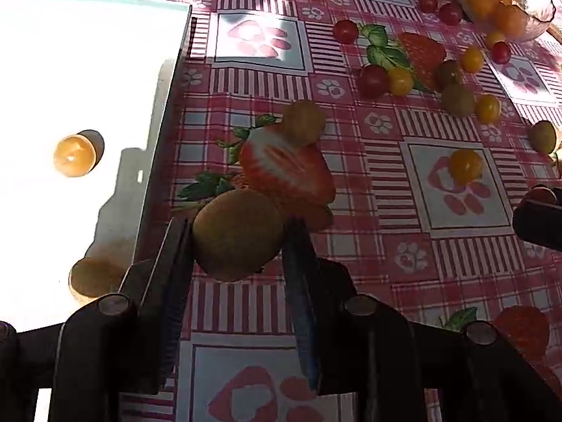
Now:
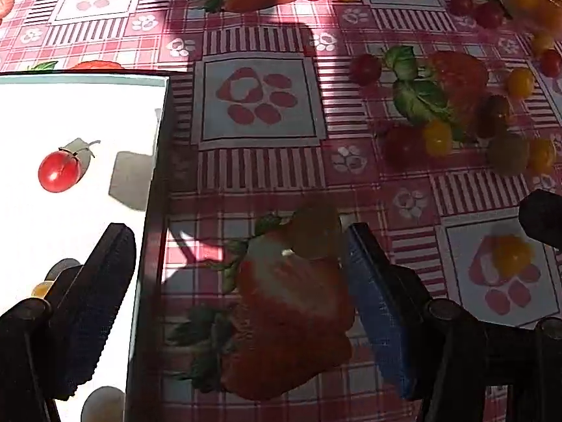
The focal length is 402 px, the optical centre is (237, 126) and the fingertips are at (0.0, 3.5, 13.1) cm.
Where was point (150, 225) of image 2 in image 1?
[169, 111]
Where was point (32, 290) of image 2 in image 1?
[59, 143]
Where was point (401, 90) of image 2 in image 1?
[373, 51]
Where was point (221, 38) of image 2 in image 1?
out of view
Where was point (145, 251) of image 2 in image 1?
[163, 129]
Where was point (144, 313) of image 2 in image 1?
[158, 174]
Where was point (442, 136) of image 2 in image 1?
[404, 78]
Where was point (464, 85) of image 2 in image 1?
[425, 56]
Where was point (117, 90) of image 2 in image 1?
[150, 12]
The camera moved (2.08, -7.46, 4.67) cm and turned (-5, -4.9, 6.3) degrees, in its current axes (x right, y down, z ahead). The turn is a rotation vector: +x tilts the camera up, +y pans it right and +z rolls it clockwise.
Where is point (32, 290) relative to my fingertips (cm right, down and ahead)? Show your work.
In image 1: (59, 143)
Lens distortion: too large to triangulate
Depth by eye ~ 15.9 cm
Right of the camera ~ -9.6 cm
Down from the camera ~ 7.7 cm
Offset = (right, down, depth) - fingertips = (-9.6, 7.7, 15.9) - (0.0, 3.5, 13.1) = (-9.6, 4.2, 2.8) cm
Between the fingers? no
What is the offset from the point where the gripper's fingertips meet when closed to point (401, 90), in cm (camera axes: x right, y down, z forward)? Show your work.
In image 1: (373, 51)
Lens distortion: small
Corrected for the turn = (373, 51) rotated by (5, 4.9, -6.3) degrees = (404, -7)
Disparity in y = -7 - 90 = -97 px
Pixels from centre = -7 - 126 = -133 px
Depth = (focal length * move down - pixels from centre * move ahead) / disparity = (402 * (-7.46) - (-133) * 4.67) / (-97) = (-2998.92 - (-621.11)) / (-97) = -2377.81 / (-97) = 24.5 cm
Right of the camera ~ 10.6 cm
Down from the camera ~ -2.3 cm
Offset = (right, down, depth) - fingertips = (10.6, -2.3, 24.5) - (0.0, 3.5, 13.1) = (10.6, -5.8, 11.4) cm
Between the fingers? no
